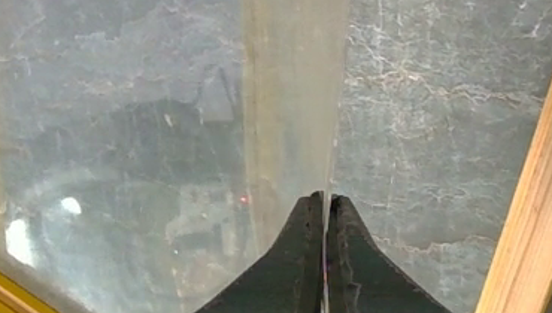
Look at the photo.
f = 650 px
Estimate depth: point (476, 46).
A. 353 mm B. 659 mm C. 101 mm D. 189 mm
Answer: D
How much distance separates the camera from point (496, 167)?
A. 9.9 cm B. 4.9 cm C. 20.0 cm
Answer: C
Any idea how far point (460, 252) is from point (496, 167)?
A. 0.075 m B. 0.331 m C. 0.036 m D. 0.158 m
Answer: C
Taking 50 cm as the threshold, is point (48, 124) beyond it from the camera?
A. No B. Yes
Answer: A
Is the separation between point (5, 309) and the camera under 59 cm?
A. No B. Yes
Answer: B
